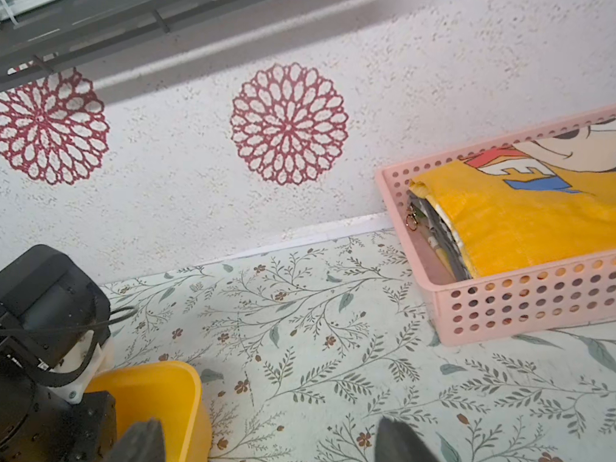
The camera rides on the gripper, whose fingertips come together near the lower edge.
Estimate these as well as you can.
the shallow yellow-orange plastic storage box at (x=153, y=391) distance from fingertips: 0.375 meters.
